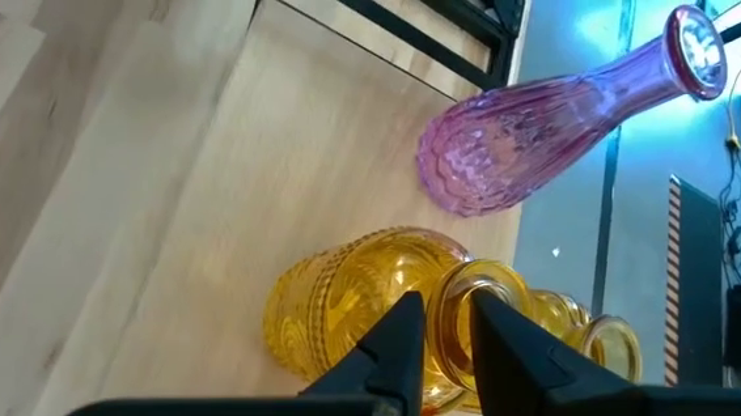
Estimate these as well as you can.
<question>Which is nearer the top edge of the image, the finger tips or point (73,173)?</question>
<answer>point (73,173)</answer>
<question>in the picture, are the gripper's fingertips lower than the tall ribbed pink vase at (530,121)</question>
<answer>yes</answer>
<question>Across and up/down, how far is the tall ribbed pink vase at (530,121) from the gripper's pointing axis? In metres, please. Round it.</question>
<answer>right by 0.05 m, then up by 0.04 m</answer>
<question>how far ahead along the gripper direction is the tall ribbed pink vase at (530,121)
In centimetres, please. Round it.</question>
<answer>11 cm</answer>
